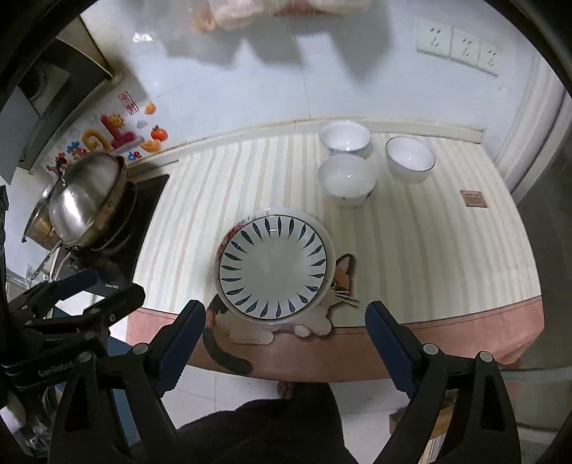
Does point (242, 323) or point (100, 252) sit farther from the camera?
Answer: Point (100, 252).
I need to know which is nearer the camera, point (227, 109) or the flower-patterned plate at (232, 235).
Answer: The flower-patterned plate at (232, 235).
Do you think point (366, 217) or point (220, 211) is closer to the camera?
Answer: Point (366, 217).
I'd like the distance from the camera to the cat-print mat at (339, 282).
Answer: Approximately 0.348 metres.
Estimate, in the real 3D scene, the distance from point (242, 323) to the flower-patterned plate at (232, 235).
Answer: Approximately 0.152 metres.
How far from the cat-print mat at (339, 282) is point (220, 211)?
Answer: Approximately 0.289 metres.
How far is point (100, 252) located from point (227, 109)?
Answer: Approximately 0.547 metres.
